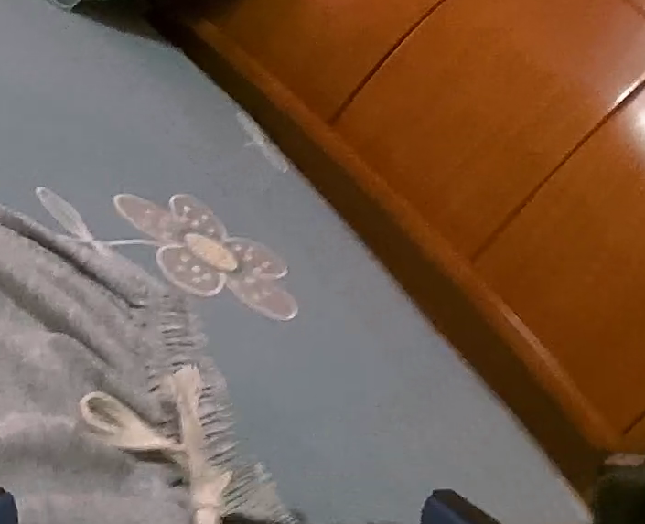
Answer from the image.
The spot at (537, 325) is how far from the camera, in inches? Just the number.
27.5

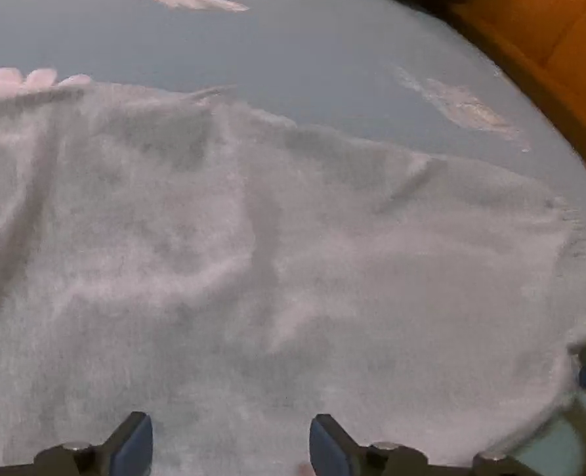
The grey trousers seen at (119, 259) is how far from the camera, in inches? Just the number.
7.5

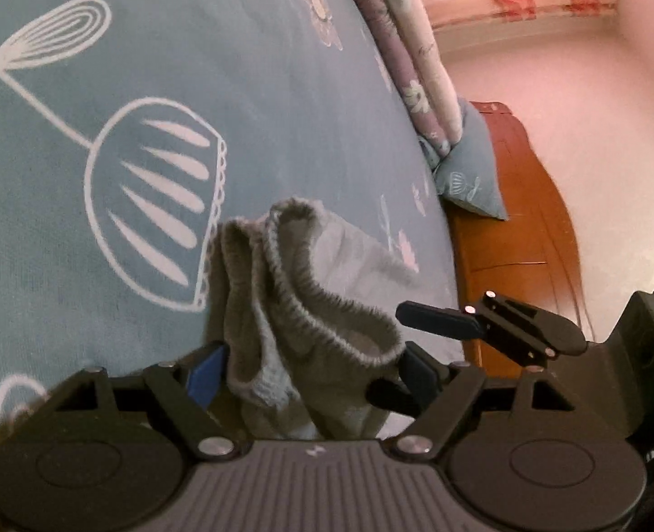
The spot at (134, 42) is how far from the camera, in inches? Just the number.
4.1

